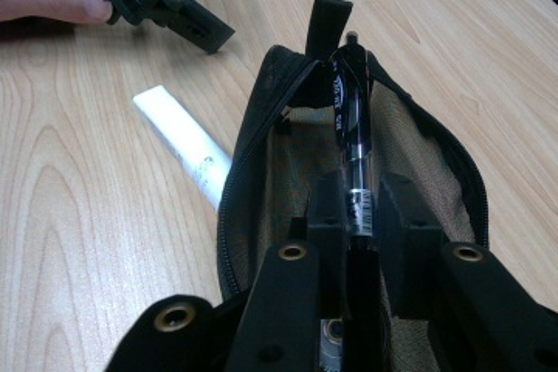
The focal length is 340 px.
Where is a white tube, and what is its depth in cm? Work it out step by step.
Location: (205, 158)
Opposite edges: (175, 152), (204, 130)
Size in the image = sqrt((204 - 175)**2 + (152 - 130)**2) = 36 px
Real size ~ 1.9 cm
Depth = focal length * real size / size in the image = 340 * 1.9 / 36 = 17.9 cm
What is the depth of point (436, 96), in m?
0.260
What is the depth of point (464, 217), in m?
0.121
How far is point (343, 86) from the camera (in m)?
0.136
